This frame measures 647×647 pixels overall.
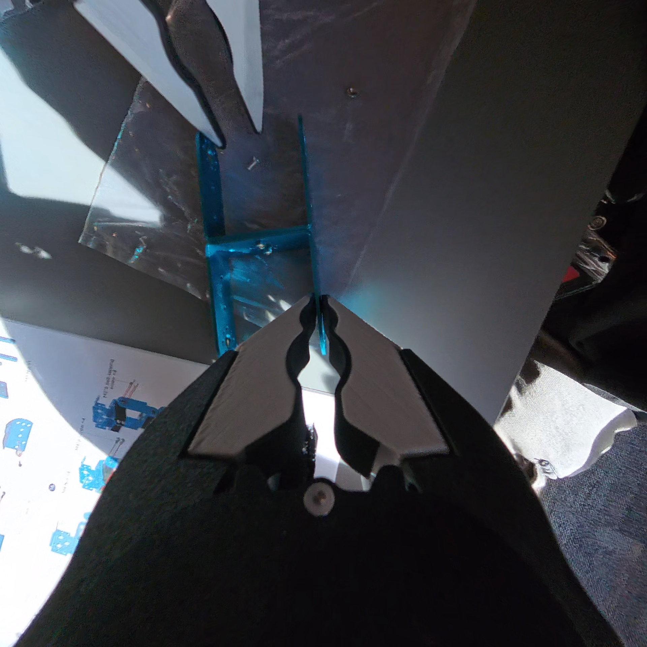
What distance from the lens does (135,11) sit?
101 mm

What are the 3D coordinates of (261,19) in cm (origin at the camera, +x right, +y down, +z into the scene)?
(-3.8, -18.4, 16.4)

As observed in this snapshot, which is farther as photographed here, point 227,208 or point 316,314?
point 227,208

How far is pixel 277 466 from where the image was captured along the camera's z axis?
0.073 metres

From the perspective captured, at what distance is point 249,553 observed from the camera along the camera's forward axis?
45 millimetres

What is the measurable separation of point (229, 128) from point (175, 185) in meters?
0.049

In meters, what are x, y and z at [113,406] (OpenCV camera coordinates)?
(-0.137, 0.054, 0.176)

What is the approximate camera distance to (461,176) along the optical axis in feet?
0.497

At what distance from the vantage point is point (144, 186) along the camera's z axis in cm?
17.5

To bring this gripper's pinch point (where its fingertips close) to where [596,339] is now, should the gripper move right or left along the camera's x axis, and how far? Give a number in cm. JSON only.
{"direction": "right", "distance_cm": 22.1}

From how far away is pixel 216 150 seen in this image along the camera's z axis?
168 mm

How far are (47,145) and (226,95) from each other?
129 mm

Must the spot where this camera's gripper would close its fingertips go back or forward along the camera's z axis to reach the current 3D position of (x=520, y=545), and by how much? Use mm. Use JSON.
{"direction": "back", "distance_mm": 104}

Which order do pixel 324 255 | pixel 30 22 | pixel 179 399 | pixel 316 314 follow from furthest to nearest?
pixel 30 22
pixel 324 255
pixel 316 314
pixel 179 399

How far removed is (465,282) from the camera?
0.499 feet

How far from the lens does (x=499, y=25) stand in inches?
5.83

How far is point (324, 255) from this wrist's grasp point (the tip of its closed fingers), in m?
0.027

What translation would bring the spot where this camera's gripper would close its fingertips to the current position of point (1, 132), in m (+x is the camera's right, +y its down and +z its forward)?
(-0.221, -0.117, 0.034)

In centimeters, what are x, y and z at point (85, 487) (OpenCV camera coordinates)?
(-15.4, 10.6, 17.6)

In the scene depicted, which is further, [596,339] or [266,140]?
[596,339]

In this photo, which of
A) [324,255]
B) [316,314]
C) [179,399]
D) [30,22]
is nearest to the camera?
[179,399]

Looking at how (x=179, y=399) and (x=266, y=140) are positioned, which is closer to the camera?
(x=179, y=399)

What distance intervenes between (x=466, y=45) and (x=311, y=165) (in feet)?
0.347

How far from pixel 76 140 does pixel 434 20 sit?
9.15 inches

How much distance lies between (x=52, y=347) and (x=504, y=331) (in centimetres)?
28.4

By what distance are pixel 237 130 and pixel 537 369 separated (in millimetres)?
326

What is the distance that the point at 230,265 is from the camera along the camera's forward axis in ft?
0.542
